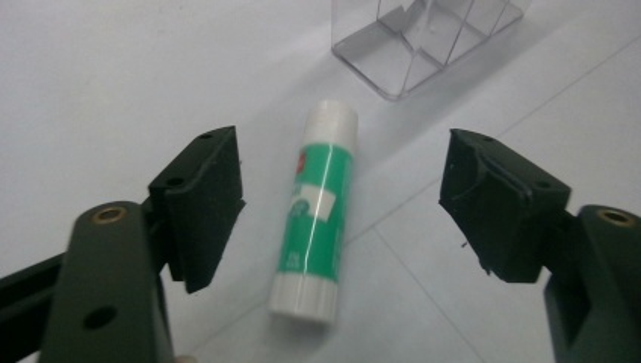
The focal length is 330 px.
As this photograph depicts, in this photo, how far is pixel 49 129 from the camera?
0.585 ft

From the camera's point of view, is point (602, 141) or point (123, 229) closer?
point (123, 229)

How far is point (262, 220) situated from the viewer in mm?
153

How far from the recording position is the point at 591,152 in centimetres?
16.9

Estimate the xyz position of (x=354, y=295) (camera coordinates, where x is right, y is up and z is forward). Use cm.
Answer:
(1.4, -4.8, 13.7)

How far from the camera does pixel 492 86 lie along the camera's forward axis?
19.1cm

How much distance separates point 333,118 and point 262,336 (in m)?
0.096

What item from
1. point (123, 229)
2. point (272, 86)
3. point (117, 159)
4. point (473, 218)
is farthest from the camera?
point (272, 86)

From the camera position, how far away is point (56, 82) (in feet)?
0.639

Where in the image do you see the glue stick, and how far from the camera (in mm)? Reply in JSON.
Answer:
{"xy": [318, 210], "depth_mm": 128}

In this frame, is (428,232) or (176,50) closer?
(428,232)

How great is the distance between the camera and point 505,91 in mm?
190

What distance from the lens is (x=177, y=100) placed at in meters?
0.188

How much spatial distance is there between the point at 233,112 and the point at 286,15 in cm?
8.8

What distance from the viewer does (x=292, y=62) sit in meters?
0.202

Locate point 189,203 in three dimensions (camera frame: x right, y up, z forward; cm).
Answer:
(-3.0, -0.5, 7.6)

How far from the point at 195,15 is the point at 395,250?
0.665 feet

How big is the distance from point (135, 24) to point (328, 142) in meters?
0.175
